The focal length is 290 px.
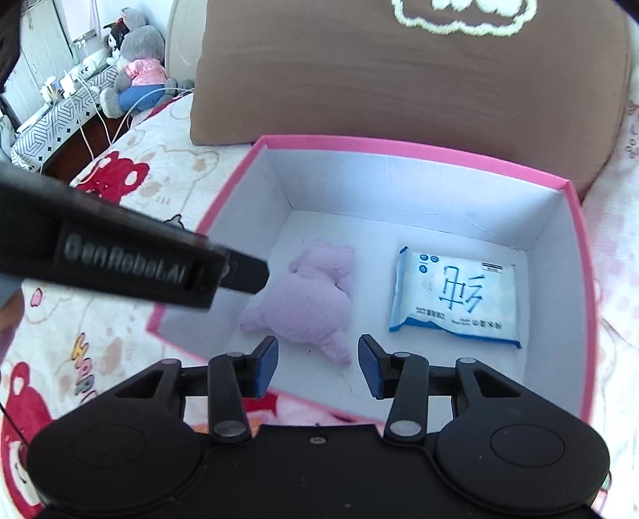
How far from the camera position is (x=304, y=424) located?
23.0 centimetres

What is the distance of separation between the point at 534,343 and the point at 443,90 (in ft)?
0.844

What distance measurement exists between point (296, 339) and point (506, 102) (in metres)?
0.302

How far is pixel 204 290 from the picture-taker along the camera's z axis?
0.083 meters

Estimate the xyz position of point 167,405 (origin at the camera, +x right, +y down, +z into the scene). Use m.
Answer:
(-0.038, 0.033, 0.063)

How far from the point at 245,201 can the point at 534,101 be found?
301 millimetres

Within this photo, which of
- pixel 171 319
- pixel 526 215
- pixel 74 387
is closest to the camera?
pixel 171 319

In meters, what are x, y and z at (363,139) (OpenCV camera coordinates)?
(0.039, -0.114, 0.228)

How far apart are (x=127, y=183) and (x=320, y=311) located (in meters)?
0.459

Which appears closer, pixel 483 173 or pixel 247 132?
pixel 483 173

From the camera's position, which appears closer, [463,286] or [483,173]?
[483,173]

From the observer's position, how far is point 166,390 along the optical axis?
0.069 meters

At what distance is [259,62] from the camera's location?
322 mm

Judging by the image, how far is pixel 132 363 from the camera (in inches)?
11.05

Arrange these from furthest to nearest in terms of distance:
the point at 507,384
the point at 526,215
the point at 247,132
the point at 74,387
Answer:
1. the point at 247,132
2. the point at 74,387
3. the point at 526,215
4. the point at 507,384

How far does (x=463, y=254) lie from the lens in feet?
0.900

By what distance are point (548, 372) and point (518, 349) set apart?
0.053m

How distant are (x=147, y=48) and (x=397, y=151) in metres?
1.018

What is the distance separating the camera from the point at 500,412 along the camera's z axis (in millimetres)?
54

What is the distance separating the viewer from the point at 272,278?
1.007ft

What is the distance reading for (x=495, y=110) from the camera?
0.223 m

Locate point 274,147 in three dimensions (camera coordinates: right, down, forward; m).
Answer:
(-0.041, -0.124, 0.267)

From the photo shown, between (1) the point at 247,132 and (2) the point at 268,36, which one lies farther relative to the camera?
(1) the point at 247,132
